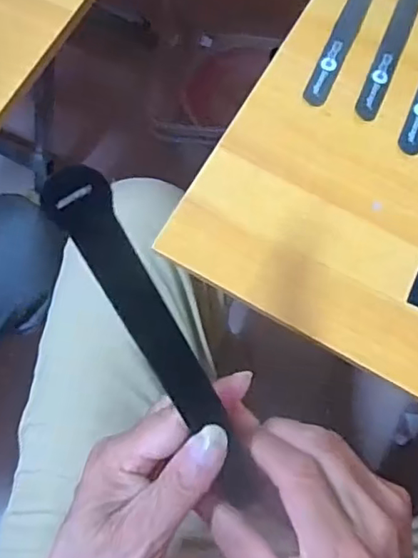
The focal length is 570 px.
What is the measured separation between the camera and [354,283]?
1.348 ft

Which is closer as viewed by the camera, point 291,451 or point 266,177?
point 291,451

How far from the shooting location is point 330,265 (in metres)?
0.412

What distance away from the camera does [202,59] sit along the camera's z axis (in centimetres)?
92.4

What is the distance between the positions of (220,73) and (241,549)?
787mm

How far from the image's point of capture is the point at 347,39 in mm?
462

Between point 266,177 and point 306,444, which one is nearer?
point 306,444

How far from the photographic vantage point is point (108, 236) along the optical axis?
258mm

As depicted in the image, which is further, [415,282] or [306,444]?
[415,282]

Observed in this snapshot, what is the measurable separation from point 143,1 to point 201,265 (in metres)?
0.623

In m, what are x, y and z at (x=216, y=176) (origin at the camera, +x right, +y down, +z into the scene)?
(0.006, -0.080, 0.430)

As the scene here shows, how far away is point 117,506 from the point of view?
11.91 inches

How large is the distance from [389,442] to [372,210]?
0.496 m

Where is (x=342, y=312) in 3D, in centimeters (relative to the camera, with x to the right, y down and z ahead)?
(9.5, 2.2, 40.6)

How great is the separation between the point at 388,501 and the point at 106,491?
5.54 inches

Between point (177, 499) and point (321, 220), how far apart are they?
21.6 centimetres

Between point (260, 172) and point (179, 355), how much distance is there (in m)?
0.189

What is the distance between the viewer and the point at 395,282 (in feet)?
1.347

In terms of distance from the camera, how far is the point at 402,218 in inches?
16.60

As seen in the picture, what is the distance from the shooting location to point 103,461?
0.316 m

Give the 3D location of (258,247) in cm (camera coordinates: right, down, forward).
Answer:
(3.7, -2.5, 41.8)
